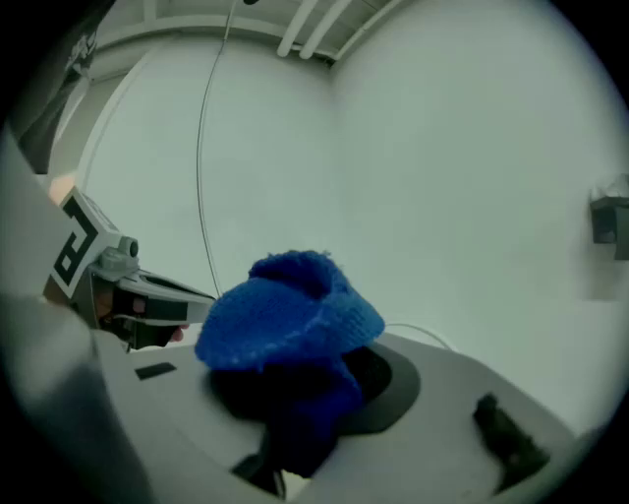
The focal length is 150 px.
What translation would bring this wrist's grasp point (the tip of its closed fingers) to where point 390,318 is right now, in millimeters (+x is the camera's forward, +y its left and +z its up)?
(496, -348, -257)

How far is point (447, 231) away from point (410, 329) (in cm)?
40.7

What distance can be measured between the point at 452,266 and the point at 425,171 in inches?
14.06

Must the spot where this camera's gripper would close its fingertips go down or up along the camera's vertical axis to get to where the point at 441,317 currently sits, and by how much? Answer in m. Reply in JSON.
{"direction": "down", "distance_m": 0.186}

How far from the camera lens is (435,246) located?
0.449 m

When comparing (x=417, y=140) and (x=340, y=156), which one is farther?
(x=340, y=156)

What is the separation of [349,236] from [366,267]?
0.203m

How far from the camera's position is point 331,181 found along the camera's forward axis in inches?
31.05

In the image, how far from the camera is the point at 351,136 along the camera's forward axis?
29.20 inches

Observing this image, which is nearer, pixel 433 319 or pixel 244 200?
pixel 433 319

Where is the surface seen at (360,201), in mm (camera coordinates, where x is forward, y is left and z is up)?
(747, -235, 260)

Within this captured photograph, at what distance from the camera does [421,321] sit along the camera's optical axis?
18.76 inches

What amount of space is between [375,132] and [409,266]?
662mm

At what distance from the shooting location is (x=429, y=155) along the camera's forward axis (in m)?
0.416

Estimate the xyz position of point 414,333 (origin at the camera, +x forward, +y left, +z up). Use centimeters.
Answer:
(49.2, -39.9, -33.5)

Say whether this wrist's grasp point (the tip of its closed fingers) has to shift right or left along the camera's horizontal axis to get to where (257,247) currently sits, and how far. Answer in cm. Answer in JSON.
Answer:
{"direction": "left", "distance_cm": 27.0}

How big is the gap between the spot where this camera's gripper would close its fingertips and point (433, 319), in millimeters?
585

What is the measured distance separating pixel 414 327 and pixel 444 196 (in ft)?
1.676

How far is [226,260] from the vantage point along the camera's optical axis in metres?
0.628

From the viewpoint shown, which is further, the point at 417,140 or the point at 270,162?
the point at 270,162

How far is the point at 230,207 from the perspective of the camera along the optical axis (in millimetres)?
599

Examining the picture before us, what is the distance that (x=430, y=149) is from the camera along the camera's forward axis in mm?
408

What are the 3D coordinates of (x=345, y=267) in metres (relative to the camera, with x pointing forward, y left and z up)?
(0.875, -0.177, -0.100)

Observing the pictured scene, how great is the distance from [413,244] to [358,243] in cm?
30.0

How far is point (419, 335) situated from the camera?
47.2 centimetres
